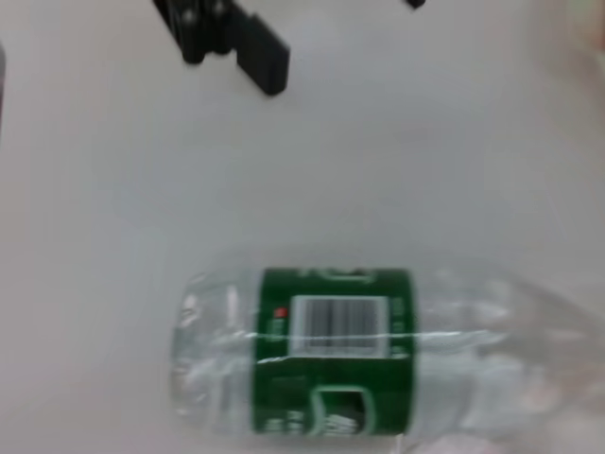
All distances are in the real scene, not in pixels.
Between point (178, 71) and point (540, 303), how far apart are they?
0.743ft

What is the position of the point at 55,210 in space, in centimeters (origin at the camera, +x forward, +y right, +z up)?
(28.3, -12.4, 0.9)

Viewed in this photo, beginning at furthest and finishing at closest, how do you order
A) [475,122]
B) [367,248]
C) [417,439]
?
[475,122]
[367,248]
[417,439]

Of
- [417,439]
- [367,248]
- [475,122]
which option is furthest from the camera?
[475,122]

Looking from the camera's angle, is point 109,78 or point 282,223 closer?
point 282,223

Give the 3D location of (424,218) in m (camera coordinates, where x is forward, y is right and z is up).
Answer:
(0.280, 0.057, 0.005)

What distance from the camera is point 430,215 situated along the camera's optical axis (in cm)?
28.1

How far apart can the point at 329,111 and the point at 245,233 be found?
3.41 inches

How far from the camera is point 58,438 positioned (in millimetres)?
233

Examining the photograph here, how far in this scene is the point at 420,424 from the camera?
0.233m

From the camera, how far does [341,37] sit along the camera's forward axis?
33.9cm

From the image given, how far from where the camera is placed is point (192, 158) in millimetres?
298

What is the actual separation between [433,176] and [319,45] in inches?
4.26

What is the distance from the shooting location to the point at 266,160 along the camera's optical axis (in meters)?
0.297

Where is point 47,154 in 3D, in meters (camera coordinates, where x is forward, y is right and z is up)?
(0.299, -0.135, 0.038)

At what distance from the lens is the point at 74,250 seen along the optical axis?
0.272m

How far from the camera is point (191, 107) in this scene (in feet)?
1.030

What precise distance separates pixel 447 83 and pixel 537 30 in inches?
2.75

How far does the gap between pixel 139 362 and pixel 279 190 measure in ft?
0.342

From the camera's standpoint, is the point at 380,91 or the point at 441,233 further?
the point at 380,91

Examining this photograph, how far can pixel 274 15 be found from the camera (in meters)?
0.348

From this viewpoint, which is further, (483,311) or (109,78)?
(109,78)

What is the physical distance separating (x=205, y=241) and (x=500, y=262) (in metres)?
0.139
